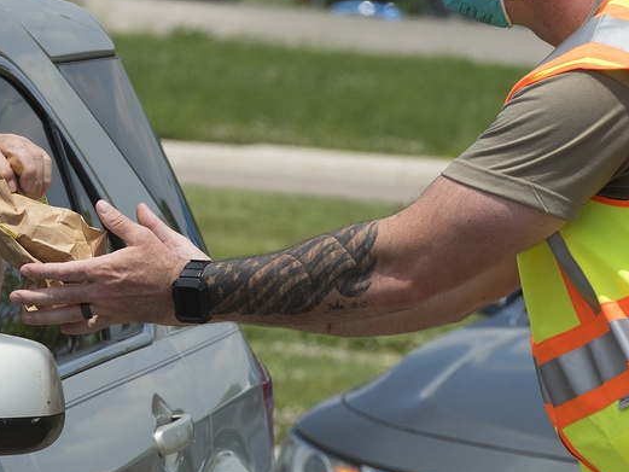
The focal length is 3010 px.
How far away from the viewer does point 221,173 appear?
112ft

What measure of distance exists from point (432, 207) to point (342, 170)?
99.7 ft

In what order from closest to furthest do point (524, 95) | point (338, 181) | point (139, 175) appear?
point (524, 95)
point (139, 175)
point (338, 181)

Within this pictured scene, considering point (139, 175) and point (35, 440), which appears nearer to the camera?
point (35, 440)

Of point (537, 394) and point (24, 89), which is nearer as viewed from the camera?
point (24, 89)

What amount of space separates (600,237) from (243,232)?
18851mm

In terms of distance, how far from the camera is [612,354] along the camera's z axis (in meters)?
4.77

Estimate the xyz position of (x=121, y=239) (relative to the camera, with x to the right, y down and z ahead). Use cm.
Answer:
(-37, 1, 570)

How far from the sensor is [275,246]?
72.5 ft

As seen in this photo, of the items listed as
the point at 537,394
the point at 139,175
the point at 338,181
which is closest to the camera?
the point at 139,175

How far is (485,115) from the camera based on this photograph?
39801 mm

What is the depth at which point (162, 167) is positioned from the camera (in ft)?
20.4

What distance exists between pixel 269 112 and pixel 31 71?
34.7 metres

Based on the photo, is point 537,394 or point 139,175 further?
point 537,394

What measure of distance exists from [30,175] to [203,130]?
1320 inches

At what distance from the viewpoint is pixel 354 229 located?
5075 millimetres

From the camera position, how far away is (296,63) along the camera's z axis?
1810 inches

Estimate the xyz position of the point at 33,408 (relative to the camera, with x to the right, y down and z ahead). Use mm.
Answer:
(-350, 215, 3734)

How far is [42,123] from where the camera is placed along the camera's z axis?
556 cm

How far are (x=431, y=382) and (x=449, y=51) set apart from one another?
4471 centimetres

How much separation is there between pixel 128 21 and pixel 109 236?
50.7 meters

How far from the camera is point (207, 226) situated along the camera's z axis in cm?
2377

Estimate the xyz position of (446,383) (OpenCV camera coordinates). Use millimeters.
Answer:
(390, 437, 8953)
